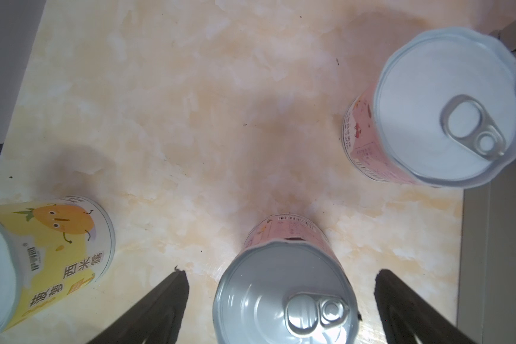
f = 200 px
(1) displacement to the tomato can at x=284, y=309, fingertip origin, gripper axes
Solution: 0.004 m right; 0.019 m down; 0.001 m forward
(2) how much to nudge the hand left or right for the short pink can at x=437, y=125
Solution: 0.081 m right
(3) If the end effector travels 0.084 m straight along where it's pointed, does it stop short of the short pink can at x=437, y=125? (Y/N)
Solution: N
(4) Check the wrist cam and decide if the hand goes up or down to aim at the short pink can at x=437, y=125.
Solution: Up
